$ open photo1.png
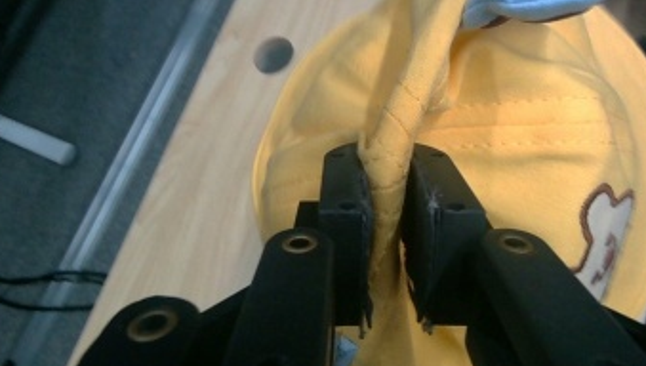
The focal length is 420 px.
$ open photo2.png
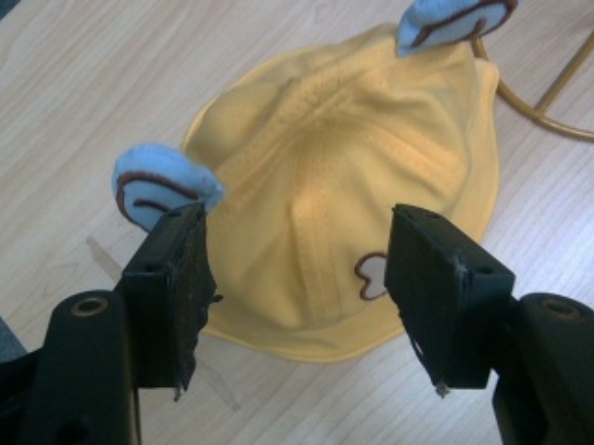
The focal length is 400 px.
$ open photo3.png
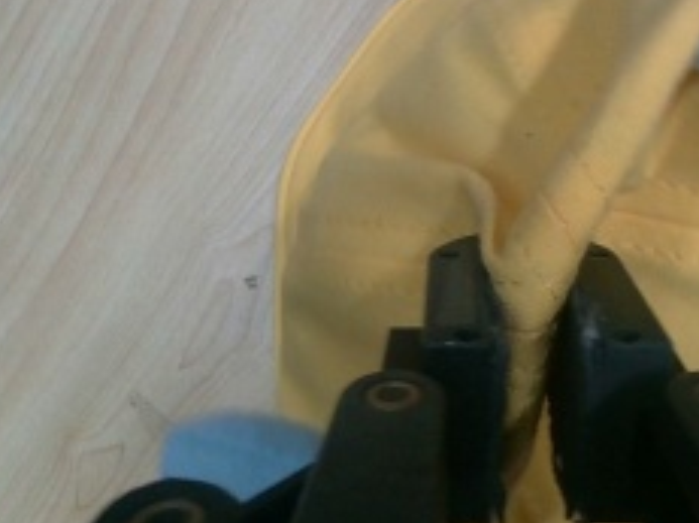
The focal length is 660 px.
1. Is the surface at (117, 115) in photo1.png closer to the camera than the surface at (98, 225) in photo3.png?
Nope
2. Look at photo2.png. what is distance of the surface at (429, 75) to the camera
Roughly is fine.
158 mm
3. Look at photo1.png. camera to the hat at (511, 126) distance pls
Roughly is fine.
145 mm
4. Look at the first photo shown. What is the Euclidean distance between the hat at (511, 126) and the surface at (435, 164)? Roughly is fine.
64 mm
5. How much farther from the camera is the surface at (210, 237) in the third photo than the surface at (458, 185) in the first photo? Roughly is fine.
155 mm
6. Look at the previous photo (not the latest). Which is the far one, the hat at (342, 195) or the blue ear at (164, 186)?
The hat
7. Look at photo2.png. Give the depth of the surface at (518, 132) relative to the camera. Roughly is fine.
261 mm
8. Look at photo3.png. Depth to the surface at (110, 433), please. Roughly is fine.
258 mm
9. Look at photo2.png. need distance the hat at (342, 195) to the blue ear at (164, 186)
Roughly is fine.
68 mm
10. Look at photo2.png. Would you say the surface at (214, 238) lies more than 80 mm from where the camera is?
Yep
